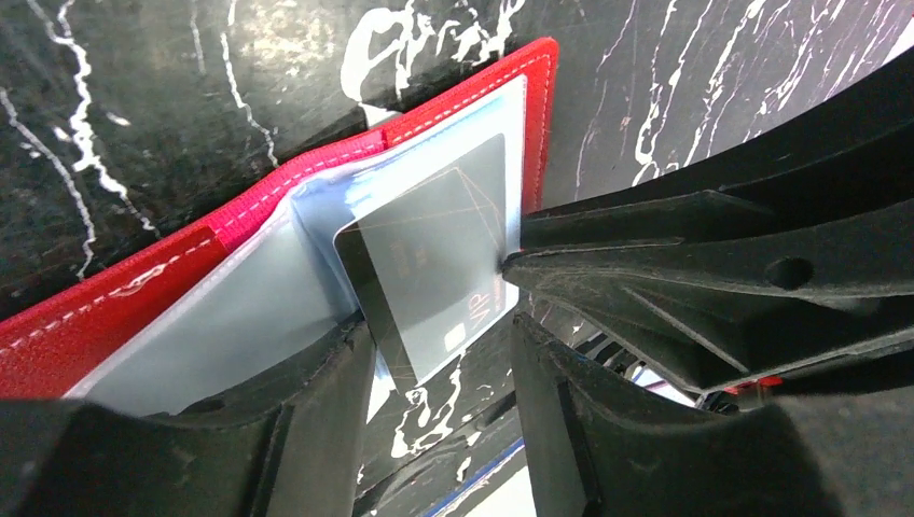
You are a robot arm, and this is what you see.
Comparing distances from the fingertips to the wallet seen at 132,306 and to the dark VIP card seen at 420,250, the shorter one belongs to the dark VIP card.
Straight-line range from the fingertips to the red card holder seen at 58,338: 9.5 centimetres.
